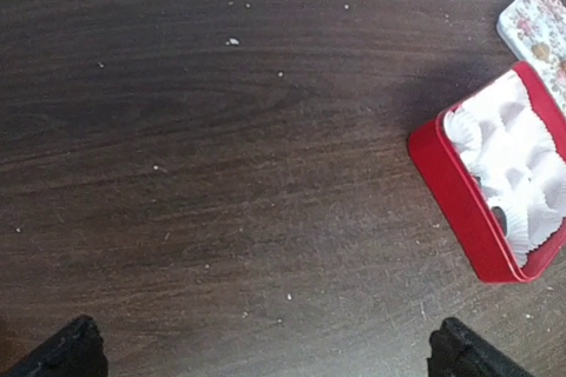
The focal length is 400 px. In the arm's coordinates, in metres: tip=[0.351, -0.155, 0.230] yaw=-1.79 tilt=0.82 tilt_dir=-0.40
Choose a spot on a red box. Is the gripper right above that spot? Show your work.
Red box: pixel (454, 187)
Where the gripper would land: (213, 306)
Error right in the picture ≈ 0.206 m
Error up in the picture ≈ 0.097 m
Picture right, in the arm's axes = (cos(yaw), sin(yaw)) = (cos(-1.79), sin(-1.79)) = (-0.217, -0.976)
Picture up, in the arm's axes = (-sin(yaw), cos(yaw)) = (0.976, -0.217)
Move = error right * picture right + error up * picture up = 0.206 * (-0.217, -0.976) + 0.097 * (0.976, -0.217) = (0.050, -0.222) m
Goal = tip + move = (0.351, -0.155) + (0.050, -0.222) = (0.401, -0.377) m
Distance to move = sqrt(0.050^2 + (-0.222)^2) = 0.228 m
Lined up (within 0.02 m)? 0.228 >= 0.02, so no
